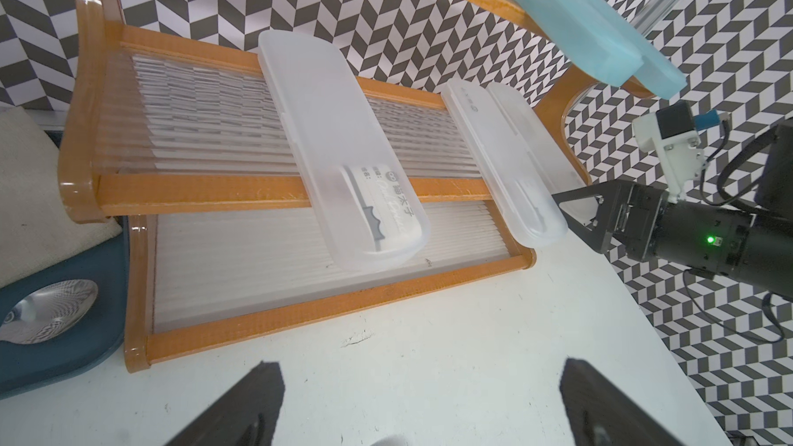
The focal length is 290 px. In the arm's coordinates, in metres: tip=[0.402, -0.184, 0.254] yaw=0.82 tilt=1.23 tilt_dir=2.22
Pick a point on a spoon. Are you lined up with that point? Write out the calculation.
Spoon: pixel (55, 307)
Where the gripper would land, going straight down: (287, 436)
Offset right in the image ~ -0.185 m
Offset up in the image ~ 0.062 m
Image right, in the arm's axes = (cos(yaw), sin(yaw)) = (cos(0.82), sin(0.82)) = (0.682, 0.731)
Image up, in the arm's axes = (-sin(yaw), cos(yaw)) = (-0.731, 0.682)
Move = offset right * image right + offset up * image up = -0.185 * (0.682, 0.731) + 0.062 * (-0.731, 0.682) = (-0.171, -0.093) m
New position = tip + move = (0.402, -0.184) + (-0.171, -0.093) = (0.231, -0.277) m
Distance to move = sqrt((-0.171)**2 + (-0.093)**2) = 0.195 m
Lined up (within 0.02 m)? 0.195 >= 0.02, so no
